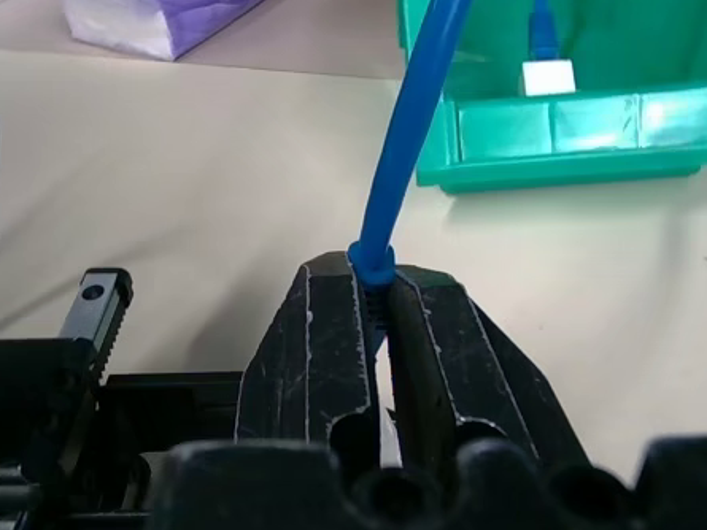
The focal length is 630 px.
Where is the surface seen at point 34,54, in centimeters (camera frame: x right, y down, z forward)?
(-20.0, -13.2, 38.3)

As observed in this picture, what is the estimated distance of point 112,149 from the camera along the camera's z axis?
293 millimetres

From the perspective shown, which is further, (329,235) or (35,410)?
(329,235)

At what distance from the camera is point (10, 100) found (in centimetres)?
34.0

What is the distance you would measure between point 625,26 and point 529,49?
59 mm

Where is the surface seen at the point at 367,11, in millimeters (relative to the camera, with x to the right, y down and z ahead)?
(8, -154, 383)

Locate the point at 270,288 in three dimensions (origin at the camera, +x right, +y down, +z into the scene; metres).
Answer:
(-0.029, 0.008, 0.220)

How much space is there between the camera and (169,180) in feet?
0.89

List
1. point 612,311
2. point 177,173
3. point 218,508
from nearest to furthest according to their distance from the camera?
point 218,508
point 612,311
point 177,173

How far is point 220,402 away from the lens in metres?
0.15

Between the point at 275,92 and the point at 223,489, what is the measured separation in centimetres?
28.5

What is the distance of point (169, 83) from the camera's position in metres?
0.34

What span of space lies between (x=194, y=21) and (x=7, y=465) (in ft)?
1.00

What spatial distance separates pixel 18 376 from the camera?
128mm

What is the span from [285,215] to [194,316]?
0.06 metres

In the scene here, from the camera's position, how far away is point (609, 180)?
0.802 ft

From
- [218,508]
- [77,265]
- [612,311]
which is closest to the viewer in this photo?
[218,508]

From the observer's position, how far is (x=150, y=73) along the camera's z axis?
13.70 inches

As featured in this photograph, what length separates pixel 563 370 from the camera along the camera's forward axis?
0.19 m

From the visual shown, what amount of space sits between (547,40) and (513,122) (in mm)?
73

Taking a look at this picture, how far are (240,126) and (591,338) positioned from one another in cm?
18.7

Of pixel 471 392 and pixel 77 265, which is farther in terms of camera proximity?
pixel 77 265

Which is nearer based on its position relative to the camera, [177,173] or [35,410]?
[35,410]
